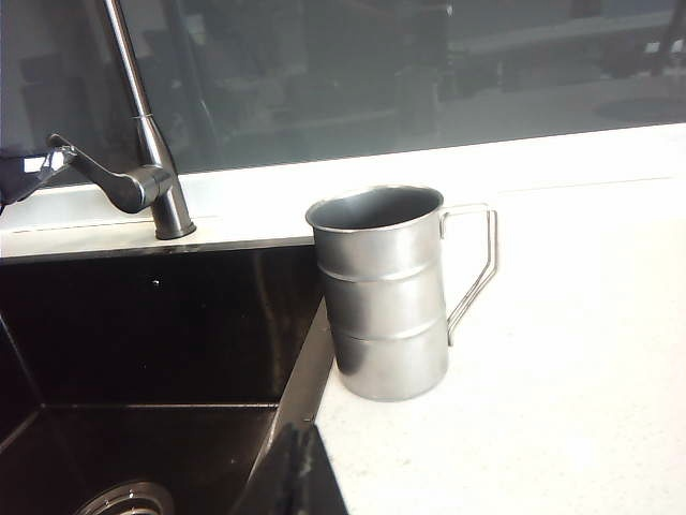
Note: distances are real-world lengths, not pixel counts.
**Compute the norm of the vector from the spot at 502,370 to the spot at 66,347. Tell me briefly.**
Somewhere around 513mm.

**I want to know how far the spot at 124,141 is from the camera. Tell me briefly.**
Roughly 641mm.

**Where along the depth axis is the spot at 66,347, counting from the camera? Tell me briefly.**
The depth is 576mm.

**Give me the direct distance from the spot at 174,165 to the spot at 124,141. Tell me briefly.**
About 113mm.

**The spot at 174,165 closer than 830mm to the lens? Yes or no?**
Yes.

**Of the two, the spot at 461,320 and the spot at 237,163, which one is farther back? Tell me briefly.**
The spot at 237,163 is the more distant one.

